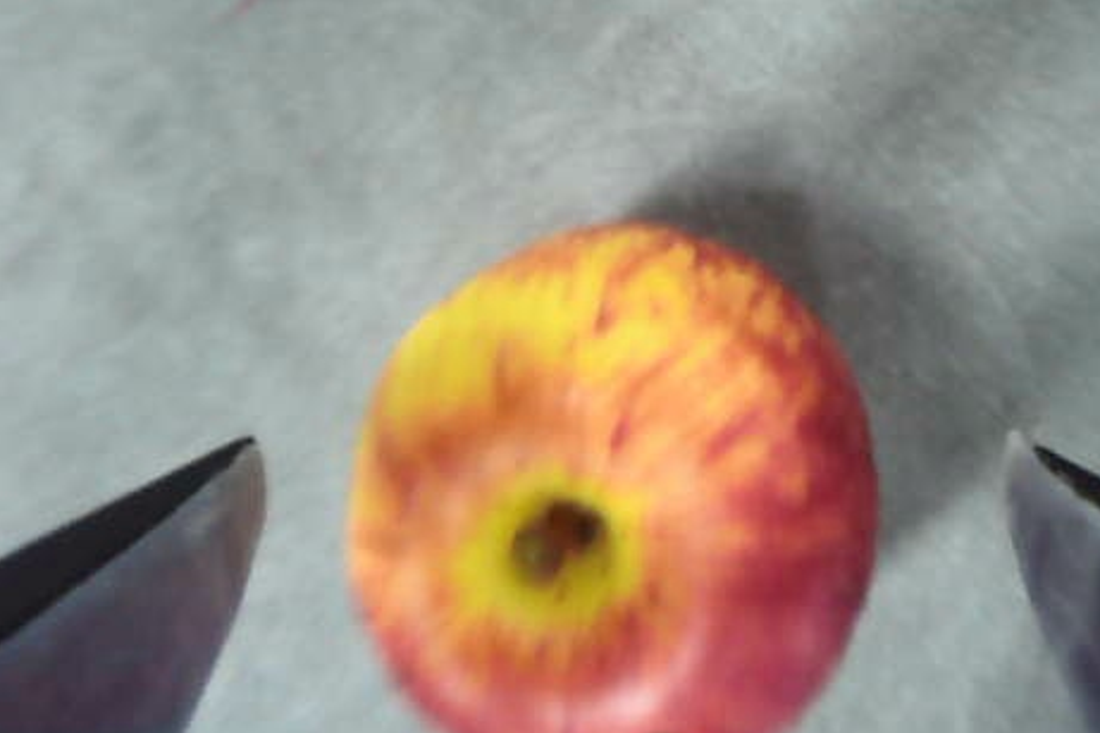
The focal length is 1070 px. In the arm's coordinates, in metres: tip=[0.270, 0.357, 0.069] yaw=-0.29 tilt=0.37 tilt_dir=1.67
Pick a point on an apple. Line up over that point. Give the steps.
Apple: pixel (616, 500)
Where the gripper would land: (647, 466)
Offset right in the picture ≈ -0.003 m
Offset up in the picture ≈ -0.002 m
Picture right, in the arm's axes = (cos(yaw), sin(yaw)) = (cos(-0.29), sin(-0.29)) = (0.958, -0.286)
Picture up, in the arm's axes = (-sin(yaw), cos(yaw)) = (0.286, 0.958)
Move = offset right · picture right + offset up · picture up = -0.003 · (0.958, -0.286) + (-0.002) · (0.286, 0.958) = (-0.003, -0.001) m
New position = tip + move = (0.270, 0.357) + (-0.003, -0.001) = (0.267, 0.356) m
Distance to move = √((-0.003)² + (-0.001)²) = 0.003 m
Lined up to begin with (within 0.02 m)? 0.003 < 0.02, so yes
